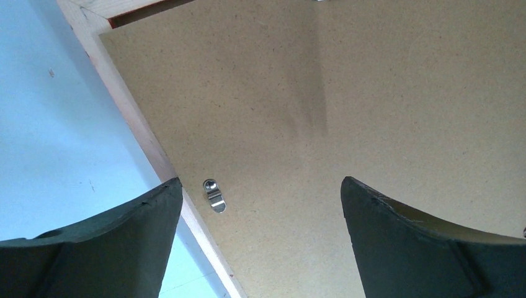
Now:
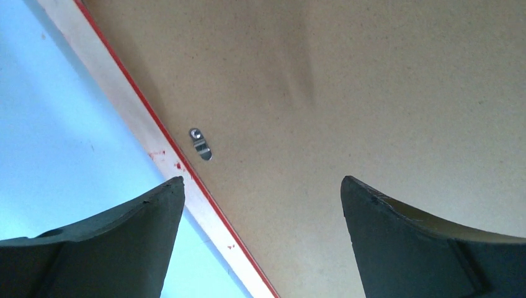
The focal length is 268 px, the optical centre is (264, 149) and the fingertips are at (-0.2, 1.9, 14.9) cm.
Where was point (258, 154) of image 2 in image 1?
[273, 204]
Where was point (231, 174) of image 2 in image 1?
[243, 224]
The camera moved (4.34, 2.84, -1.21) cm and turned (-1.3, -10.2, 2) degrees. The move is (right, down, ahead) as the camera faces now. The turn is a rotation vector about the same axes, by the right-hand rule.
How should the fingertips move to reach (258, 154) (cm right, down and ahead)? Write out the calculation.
Match in image 1: (273, 204)
Lens distortion: small
Corrected for the turn = (273, 204) rotated by (1.3, 10.2, -2) degrees = (323, 198)
Shift in x = 323 − 258 = 65 px
Pixels from centre = 323 − 264 = 59 px
Depth = (focal length × move right − pixels from centre × move ahead) / shift = (268 × 4.34 − 59 × (-1.21)) / 65 = (1163.12 − (-71.39)) / 65 = 1234.51 / 65 = 19.0 cm
Right of the camera = (x − centre x) × depth / focal length = (258 − 264) × 19.0 / 268 = -0.4 cm
Down from the camera = (y − centre y) × depth / focal length = (154 − 149) × 19.0 / 268 = 0.4 cm
Offset = (right, down, depth) − fingertips = (-0.4, 0.4, 19.0) − (-0.2, 1.9, 14.9) = (-0.2, -1.5, 4.1) cm
Would the fingertips close on that exact spot? no
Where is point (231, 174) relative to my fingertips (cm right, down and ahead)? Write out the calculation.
Match in image 1: (243, 224)
Lens distortion: small
Corrected for the turn = (243, 224) rotated by (1.3, 10.2, -2) degrees = (293, 218)
Shift in x = 293 − 231 = 62 px
Pixels from centre = 293 − 264 = 29 px
Depth = (focal length × move right − pixels from centre × move ahead) / shift = (268 × 4.34 − 29 × (-1.21)) / 62 = (1163.12 − (-35.09)) / 62 = 1198.21 / 62 = 19.3 cm
Right of the camera = (x − centre x) × depth / focal length = (231 − 264) × 19.3 / 268 = -2.4 cm
Down from the camera = (y − centre y) × depth / focal length = (174 − 149) × 19.3 / 268 = 1.8 cm
Offset = (right, down, depth) − fingertips = (-2.4, 1.8, 19.3) − (-0.2, 1.9, 14.9) = (-2.2, -0.1, 4.4) cm
Would the fingertips close on that exact spot? no
